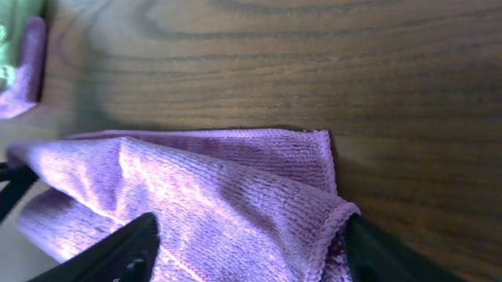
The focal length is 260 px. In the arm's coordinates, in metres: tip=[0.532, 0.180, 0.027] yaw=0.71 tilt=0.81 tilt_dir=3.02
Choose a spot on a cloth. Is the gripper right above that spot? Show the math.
Cloth: at (236, 187)
Going straight down, the gripper lands at: (265, 227)
Gap right in the picture ≈ -0.015 m
Gap up in the picture ≈ 0.016 m
Picture right, in the arm's axes = (cos(yaw), sin(yaw)) = (cos(0.71), sin(0.71)) = (0.758, 0.652)
Picture up, in the arm's axes = (-sin(yaw), cos(yaw)) = (-0.652, 0.758)
Move = gap right × picture right + gap up × picture up = -0.015 × (0.758, 0.652) + 0.016 × (-0.652, 0.758) = (-0.022, 0.002) m
New position = tip + move = (0.532, 0.180) + (-0.022, 0.002) = (0.510, 0.182) m
Length of the move = √((-0.022)² + 0.002²) = 0.022 m
Lined up (within 0.02 m)? 0.022 ≥ 0.02, so no
